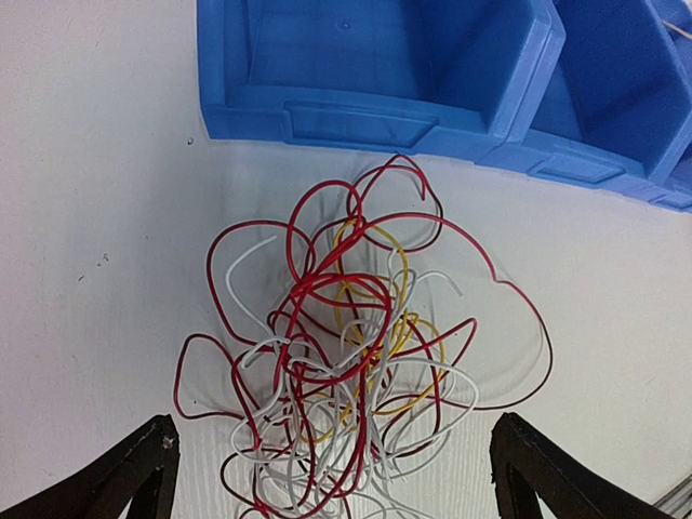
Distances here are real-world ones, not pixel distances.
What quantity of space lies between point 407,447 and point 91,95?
0.985 feet

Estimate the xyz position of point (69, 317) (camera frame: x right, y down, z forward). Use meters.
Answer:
(-0.153, 0.037, 0.171)

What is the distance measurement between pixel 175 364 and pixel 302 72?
0.193 meters

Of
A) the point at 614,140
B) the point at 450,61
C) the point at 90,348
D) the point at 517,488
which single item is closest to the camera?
the point at 517,488

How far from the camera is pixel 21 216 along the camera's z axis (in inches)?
6.81

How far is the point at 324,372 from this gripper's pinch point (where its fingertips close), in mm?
82

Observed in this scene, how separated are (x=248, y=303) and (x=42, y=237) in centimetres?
13.8

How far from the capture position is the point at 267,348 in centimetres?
18.8

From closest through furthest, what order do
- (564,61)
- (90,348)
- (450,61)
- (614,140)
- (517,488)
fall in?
1. (517,488)
2. (90,348)
3. (450,61)
4. (614,140)
5. (564,61)

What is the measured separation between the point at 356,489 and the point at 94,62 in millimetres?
329

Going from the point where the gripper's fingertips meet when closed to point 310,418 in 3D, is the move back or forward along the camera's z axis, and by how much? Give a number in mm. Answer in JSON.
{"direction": "forward", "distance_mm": 94}

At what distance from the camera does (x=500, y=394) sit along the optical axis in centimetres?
20.9

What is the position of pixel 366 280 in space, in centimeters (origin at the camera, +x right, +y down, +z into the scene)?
(1.7, 1.5, 20.2)

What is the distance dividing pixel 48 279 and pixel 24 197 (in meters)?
0.059

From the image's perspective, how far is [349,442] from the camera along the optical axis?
187 millimetres

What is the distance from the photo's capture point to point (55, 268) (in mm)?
174

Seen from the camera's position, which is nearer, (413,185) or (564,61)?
(413,185)

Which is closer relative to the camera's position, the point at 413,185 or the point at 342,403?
the point at 342,403

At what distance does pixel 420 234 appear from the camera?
217 mm

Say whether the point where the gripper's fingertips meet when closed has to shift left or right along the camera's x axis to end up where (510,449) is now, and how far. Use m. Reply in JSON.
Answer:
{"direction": "right", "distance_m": 0.047}

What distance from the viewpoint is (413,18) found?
0.803 feet

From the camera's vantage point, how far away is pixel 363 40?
233 millimetres

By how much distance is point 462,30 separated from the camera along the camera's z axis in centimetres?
18.5

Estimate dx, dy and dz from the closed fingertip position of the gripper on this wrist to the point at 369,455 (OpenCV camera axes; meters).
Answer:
(0.019, 0.062, 0.093)

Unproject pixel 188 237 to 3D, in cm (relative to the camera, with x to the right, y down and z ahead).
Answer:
(-8.1, -0.9, 19.2)

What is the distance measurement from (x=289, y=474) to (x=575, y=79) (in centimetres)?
38.3

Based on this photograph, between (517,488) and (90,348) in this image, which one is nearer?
(517,488)
